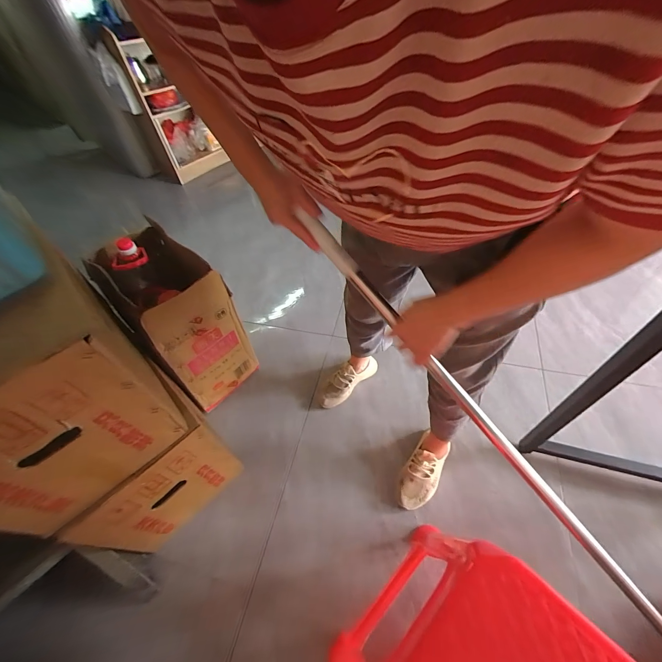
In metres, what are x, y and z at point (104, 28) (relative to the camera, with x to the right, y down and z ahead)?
(-1.160, -1.543, 1.623)

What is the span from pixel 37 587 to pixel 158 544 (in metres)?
0.248

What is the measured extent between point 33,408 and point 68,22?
2086mm

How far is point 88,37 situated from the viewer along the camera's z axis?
1.577 meters

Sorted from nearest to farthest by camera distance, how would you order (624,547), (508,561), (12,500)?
1. (508,561)
2. (12,500)
3. (624,547)

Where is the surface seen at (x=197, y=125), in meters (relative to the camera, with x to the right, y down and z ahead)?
(-0.865, -1.332, 2.055)

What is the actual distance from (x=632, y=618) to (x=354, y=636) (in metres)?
0.625

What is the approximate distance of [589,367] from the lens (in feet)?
3.516

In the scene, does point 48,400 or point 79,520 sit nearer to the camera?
point 48,400

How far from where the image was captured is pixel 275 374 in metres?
1.252

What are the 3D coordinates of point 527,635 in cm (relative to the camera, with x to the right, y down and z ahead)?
(23.1, 35.7, 37.2)

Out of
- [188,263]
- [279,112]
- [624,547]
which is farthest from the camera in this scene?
[188,263]

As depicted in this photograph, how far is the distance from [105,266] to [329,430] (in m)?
0.803

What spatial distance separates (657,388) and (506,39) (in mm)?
1373

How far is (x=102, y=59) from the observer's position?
162.1 centimetres

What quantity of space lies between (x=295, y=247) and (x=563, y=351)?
157.0cm

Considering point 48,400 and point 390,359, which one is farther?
point 390,359

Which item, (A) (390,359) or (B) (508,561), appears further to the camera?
(A) (390,359)

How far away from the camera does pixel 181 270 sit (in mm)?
1075

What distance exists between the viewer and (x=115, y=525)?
2.206 feet

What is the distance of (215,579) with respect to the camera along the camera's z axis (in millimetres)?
849

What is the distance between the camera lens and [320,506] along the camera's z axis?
90.3 cm

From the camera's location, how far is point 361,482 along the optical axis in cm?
93.3
